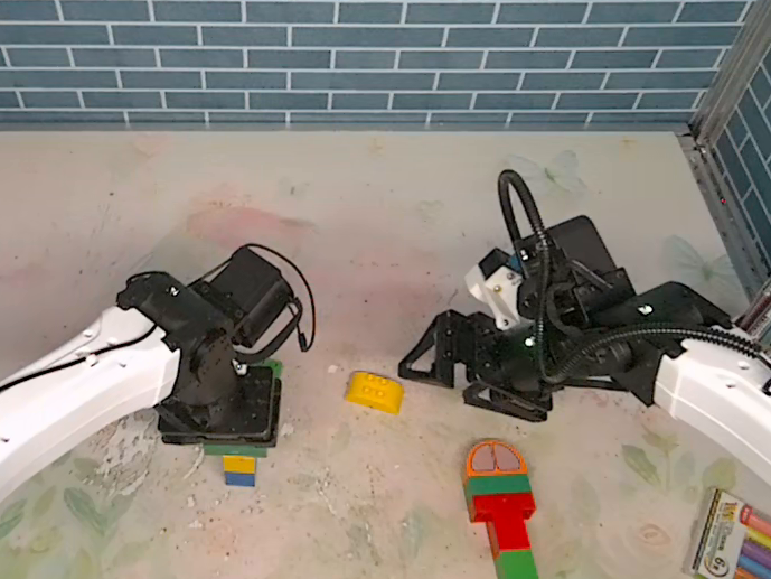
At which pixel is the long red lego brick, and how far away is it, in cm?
(488, 506), 86.8 cm
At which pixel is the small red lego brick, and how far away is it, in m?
(509, 525), 0.849 m
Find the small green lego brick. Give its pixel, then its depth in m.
(518, 570), 0.830 m
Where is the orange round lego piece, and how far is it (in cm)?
(487, 457), 88.3 cm
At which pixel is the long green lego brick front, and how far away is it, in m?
(489, 485), 0.877 m
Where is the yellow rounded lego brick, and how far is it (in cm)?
(379, 393), 94.6 cm
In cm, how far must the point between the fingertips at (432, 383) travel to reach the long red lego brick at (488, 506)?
16.9
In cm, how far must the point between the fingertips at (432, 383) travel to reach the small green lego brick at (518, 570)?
21.4
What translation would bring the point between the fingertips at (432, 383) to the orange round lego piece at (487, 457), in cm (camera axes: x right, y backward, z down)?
7.2, -7.4, 9.6
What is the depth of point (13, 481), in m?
0.49
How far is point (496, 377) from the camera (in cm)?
71.7
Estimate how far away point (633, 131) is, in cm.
126.3
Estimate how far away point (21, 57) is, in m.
1.18
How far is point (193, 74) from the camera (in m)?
1.20
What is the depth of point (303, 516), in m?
0.87
